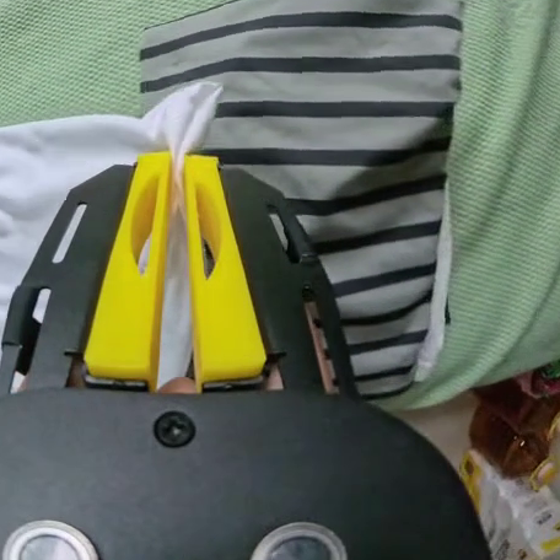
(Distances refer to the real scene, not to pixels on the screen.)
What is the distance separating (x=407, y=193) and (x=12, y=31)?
0.488 m

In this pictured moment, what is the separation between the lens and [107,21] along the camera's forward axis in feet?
0.877

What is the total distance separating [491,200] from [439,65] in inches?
7.74

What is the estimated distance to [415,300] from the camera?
1.022 feet

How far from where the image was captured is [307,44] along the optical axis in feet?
0.716

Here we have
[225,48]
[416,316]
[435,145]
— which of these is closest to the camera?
[225,48]

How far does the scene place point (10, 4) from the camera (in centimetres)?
23.7

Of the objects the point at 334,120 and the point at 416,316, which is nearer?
the point at 334,120

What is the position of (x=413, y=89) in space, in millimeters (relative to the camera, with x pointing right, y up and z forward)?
(107, 131, 224)

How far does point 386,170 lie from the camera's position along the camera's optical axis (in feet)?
0.822

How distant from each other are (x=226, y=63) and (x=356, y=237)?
172 mm

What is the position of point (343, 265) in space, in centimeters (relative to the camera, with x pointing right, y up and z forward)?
(5.1, 1.0, 28.2)

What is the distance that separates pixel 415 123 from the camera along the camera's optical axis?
0.230m

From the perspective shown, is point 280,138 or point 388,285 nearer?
point 280,138

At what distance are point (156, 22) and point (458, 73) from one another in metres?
0.300

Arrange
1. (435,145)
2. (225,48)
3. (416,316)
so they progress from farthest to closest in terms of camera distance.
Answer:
(416,316) > (435,145) > (225,48)

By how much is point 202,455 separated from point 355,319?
0.260m

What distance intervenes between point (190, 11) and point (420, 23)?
0.765ft

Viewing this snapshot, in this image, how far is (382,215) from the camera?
278 mm

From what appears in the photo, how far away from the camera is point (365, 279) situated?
28.9 centimetres

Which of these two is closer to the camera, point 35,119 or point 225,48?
point 225,48

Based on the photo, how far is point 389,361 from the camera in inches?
13.20

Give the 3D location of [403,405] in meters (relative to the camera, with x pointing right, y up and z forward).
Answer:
(0.170, -0.175, 0.462)
